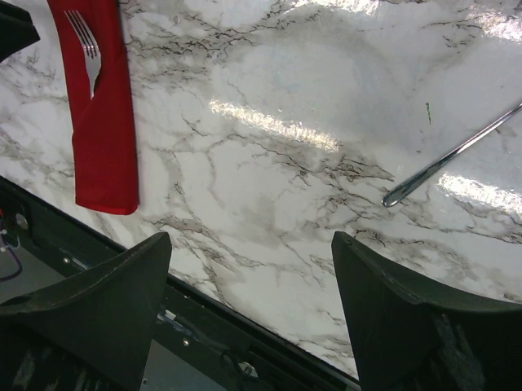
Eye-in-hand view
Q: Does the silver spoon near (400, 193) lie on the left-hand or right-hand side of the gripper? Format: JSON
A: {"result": "right"}
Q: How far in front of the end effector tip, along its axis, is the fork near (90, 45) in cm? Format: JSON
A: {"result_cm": 21.4}
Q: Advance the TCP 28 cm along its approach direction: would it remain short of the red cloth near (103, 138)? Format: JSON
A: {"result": false}
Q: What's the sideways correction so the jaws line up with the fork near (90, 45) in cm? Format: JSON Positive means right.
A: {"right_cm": -15.1}
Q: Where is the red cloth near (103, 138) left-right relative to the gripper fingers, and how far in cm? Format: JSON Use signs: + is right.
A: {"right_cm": -15.2}
